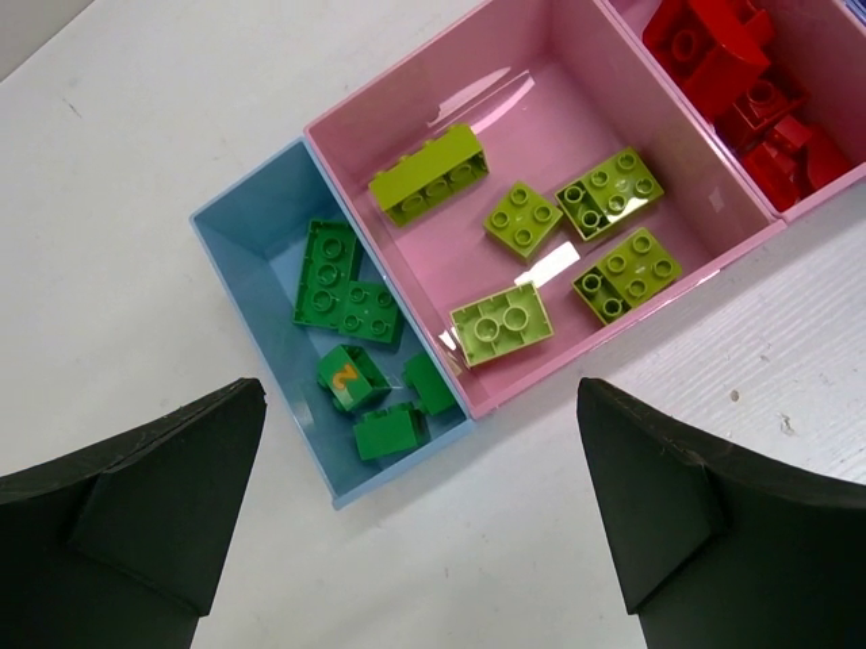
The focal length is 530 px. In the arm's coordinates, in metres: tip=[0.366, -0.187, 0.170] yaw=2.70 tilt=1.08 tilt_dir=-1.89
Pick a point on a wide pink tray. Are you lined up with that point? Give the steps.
Wide pink tray: at (558, 87)
Spot straight below the gripper: (466, 402)
Gap right in the image ≈ 0.047 m
Gap up in the image ≈ 0.185 m
Image right, in the arm's axes = (cos(yaw), sin(yaw)) = (cos(2.70), sin(2.70)) = (-0.904, 0.427)
Image up, in the arm's axes = (-sin(yaw), cos(yaw)) = (-0.427, -0.904)
Move = gap right × image right + gap up × image up = 0.047 × (-0.904, 0.427) + 0.185 × (-0.427, -0.904) = (-0.121, -0.147) m
Target = tip + move = (0.366, -0.187) + (-0.121, -0.147) = (0.245, -0.334) m
Distance to move = √((-0.121)² + (-0.147)²) = 0.190 m
Lined up (within 0.02 m)? 0.190 ≥ 0.02, so no
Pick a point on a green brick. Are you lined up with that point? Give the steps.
Green brick: at (509, 321)
Spot straight below the gripper: (466, 402)
Gap right in the image ≈ 0.015 m
Gap up in the image ≈ 0.045 m
Image right, in the arm's axes = (cos(yaw), sin(yaw)) = (cos(2.70), sin(2.70)) = (-0.904, 0.427)
Image up, in the arm's axes = (-sin(yaw), cos(yaw)) = (-0.427, -0.904)
Move = gap right × image right + gap up × image up = 0.015 × (-0.904, 0.427) + 0.045 × (-0.427, -0.904) = (-0.033, -0.034) m
Target = tip + move = (0.366, -0.187) + (-0.033, -0.034) = (0.333, -0.221) m
Distance to move = √((-0.033)² + (-0.034)²) = 0.047 m
Lined up (within 0.02 m)? 0.047 ≥ 0.02, so no
